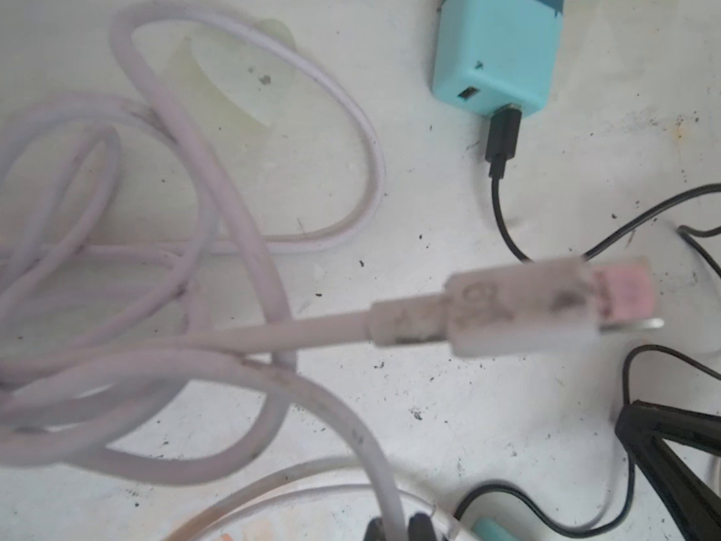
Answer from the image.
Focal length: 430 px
Looking through the camera, the spot at column 158, row 181 is about 0.15 m away.
Looking through the camera, the spot at column 715, row 374 is about 0.22 m away.
Of the spot at column 7, row 500 and the spot at column 304, row 6, the one sitting further away is the spot at column 304, row 6.
The range from the camera to the spot at column 656, row 11 is 0.21 m.
In the real scene, the spot at column 715, row 374 and the spot at column 158, row 181 are separated by 0.28 m, point to point.
The spot at column 349, row 202 lies at a distance from the spot at column 656, row 11 of about 0.19 m.
The distance of the spot at column 7, row 500 from the spot at column 391, row 16 is about 0.19 m.
